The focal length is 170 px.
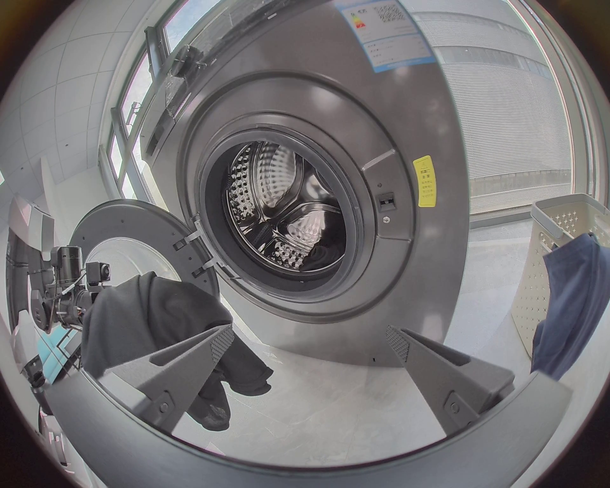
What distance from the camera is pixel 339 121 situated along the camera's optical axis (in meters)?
0.147

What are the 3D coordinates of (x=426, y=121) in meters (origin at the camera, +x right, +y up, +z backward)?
(0.115, 0.116, -0.111)

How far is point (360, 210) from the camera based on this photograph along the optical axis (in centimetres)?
19.0

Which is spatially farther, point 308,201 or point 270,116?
point 308,201

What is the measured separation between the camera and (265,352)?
0.524m

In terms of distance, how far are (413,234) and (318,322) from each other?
0.873 ft

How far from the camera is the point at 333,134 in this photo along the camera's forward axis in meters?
0.158

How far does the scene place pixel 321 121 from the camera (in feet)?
0.505

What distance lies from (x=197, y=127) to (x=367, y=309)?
1.404 ft

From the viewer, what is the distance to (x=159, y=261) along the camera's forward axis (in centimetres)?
29.9

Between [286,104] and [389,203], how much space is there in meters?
0.165

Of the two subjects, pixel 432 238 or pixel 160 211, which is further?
pixel 160 211

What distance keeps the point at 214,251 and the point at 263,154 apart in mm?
358

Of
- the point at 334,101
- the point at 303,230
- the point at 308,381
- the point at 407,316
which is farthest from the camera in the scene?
the point at 303,230

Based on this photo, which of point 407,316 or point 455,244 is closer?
point 455,244

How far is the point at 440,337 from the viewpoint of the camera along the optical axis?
0.760 feet

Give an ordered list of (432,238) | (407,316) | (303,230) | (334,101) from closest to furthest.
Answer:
(334,101) → (432,238) → (407,316) → (303,230)

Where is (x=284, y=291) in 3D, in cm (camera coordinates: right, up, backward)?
(-4.5, -10.3, -34.7)

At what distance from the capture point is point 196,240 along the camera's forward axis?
34.8 cm

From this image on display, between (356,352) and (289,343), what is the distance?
0.697 ft

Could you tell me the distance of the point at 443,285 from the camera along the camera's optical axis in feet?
0.610

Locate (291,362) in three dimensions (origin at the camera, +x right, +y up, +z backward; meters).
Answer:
(-0.045, -0.386, -0.463)

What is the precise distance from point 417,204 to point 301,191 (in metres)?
0.396
